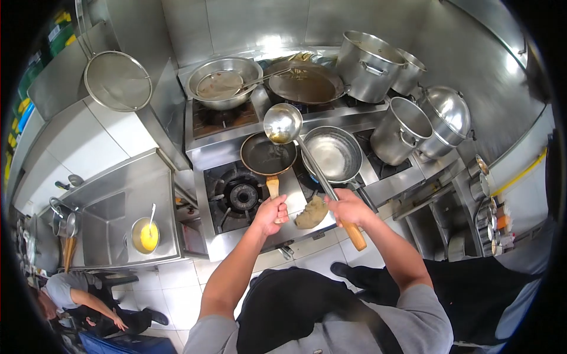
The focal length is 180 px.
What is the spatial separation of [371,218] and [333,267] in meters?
1.162

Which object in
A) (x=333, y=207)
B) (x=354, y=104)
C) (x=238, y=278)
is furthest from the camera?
(x=354, y=104)

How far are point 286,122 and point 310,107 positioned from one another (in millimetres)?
355

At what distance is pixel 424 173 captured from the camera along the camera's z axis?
2.916 ft

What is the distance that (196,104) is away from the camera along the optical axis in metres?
0.864

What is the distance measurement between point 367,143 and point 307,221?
60.6 centimetres

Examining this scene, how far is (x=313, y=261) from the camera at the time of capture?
1.343 meters

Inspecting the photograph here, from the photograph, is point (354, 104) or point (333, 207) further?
point (354, 104)

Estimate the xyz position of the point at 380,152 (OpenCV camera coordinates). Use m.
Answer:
(0.519, -0.123, 0.862)

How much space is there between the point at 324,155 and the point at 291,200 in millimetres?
263

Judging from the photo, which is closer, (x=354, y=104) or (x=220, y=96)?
(x=220, y=96)

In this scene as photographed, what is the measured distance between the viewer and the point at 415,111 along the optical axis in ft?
2.450

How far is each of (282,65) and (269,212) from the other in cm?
80.9

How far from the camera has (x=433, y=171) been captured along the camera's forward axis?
89.5 cm

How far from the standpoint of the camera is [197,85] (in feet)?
2.436

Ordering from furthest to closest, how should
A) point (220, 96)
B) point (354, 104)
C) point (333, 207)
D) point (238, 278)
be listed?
point (354, 104) > point (220, 96) > point (333, 207) > point (238, 278)

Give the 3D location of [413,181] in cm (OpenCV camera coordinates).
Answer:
(84.1, 4.0, 95.3)

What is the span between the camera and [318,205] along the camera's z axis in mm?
719

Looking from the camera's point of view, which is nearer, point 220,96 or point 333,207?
point 333,207

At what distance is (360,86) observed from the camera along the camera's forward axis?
0.861 metres

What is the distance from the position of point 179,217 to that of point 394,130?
54.25 inches

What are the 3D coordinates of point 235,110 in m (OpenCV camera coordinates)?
(-0.241, -0.331, 0.865)

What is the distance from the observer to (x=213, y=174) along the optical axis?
80.0cm
